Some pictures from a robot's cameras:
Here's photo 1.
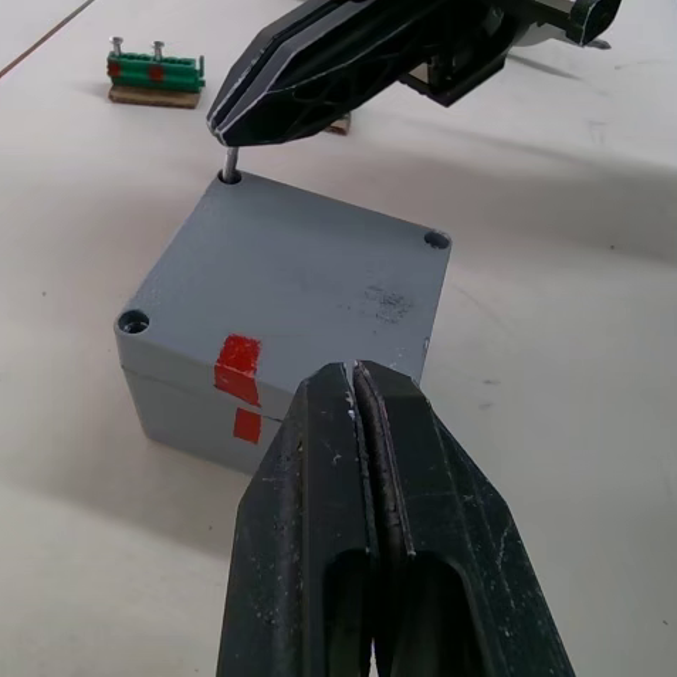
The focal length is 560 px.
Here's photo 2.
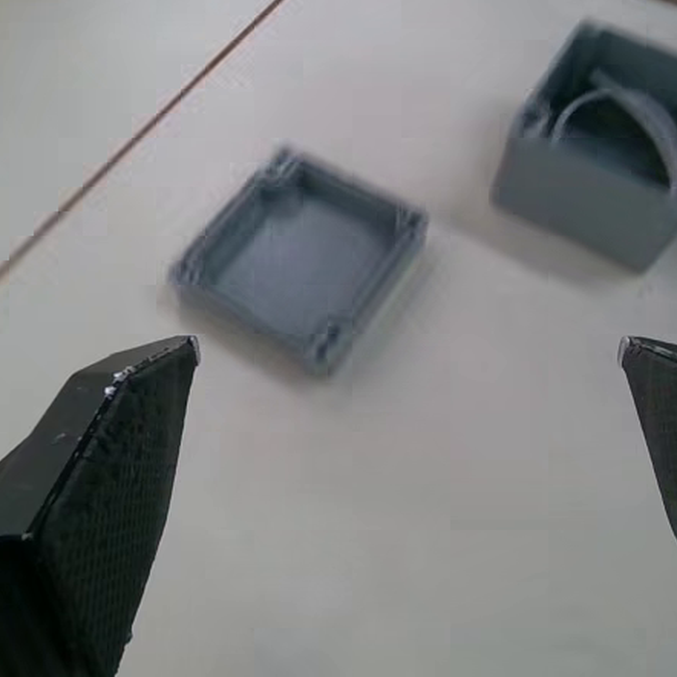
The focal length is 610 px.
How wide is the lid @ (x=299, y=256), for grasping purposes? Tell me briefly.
Around 2.9 inches, I'd say.
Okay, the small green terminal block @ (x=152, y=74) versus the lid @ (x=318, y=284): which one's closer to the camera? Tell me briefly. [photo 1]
Going with the lid.
